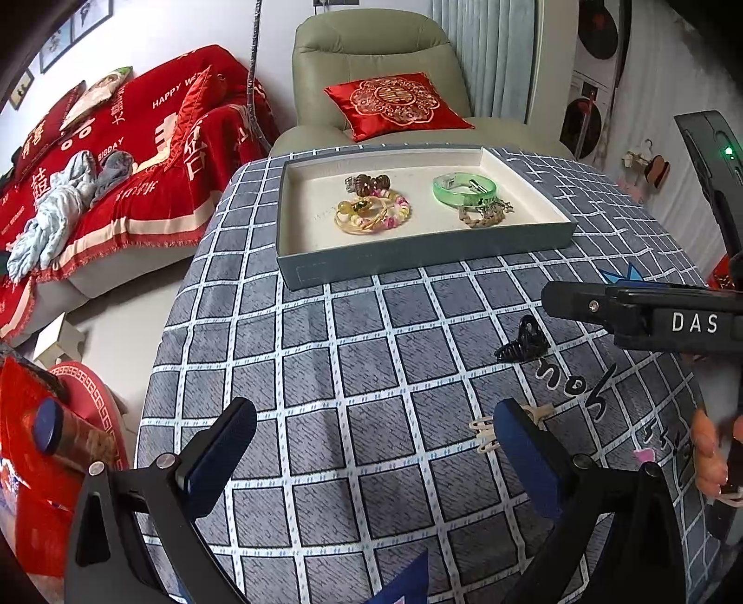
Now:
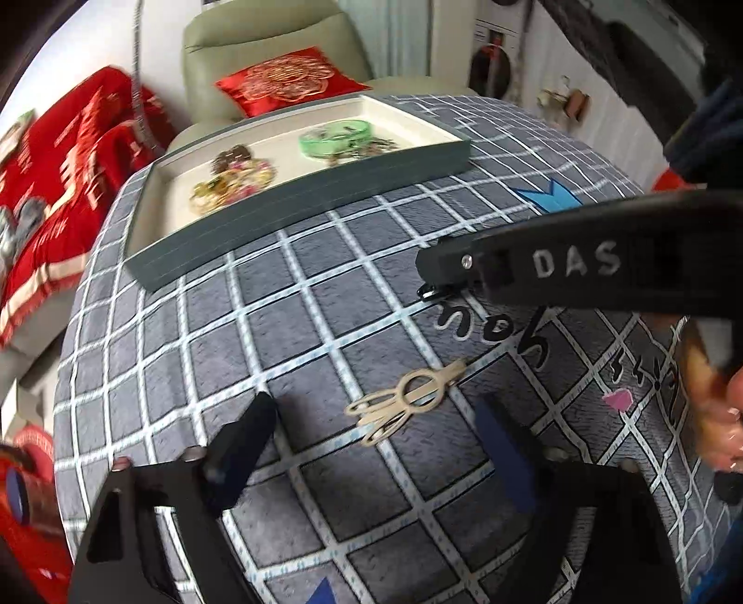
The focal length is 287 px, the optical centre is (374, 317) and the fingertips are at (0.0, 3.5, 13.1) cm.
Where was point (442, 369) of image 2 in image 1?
[537, 407]
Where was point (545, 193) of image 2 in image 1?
[623, 277]
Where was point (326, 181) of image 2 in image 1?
[465, 238]
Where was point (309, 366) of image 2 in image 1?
[447, 387]
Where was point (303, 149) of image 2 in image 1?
[436, 194]
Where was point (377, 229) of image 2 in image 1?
[500, 288]
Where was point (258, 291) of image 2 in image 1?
[406, 318]
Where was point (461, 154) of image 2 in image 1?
[567, 233]
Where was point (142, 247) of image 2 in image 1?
[296, 251]
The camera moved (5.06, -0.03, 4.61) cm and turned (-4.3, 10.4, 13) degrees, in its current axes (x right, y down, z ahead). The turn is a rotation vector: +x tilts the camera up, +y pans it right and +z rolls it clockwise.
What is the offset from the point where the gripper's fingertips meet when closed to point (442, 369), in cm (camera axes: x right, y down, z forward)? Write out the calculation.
Same point in image 1: (537, 407)
Lens distortion: too large to triangulate
Estimated depth ≈ 12.3 cm
Right of the camera = (x − centre x) × depth ÷ focal length = (442 − 374) × 12.3 ÷ 287 = 2.9 cm
Down from the camera = (y − centre y) × depth ÷ focal length = (369 − 317) × 12.3 ÷ 287 = 2.2 cm
From the fingertips = (right, down, depth) − fingertips = (2.9, 2.2, 12.3) − (0.0, 3.5, 13.1) = (2.9, -1.3, -0.8) cm
If I closed now, would that point be between the fingertips? maybe
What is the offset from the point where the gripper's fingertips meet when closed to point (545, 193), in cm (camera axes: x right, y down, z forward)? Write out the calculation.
Same point in image 1: (623, 277)
Lens distortion: too large to triangulate
Estimated depth ≈ 22.4 cm
Right of the camera ≈ 16.6 cm
Down from the camera ≈ -12.1 cm
From the fingertips = (right, down, depth) − fingertips = (16.6, -12.1, 22.4) − (0.0, 3.5, 13.1) = (16.6, -15.6, 9.3) cm
If I closed now, would that point be between the fingertips? no
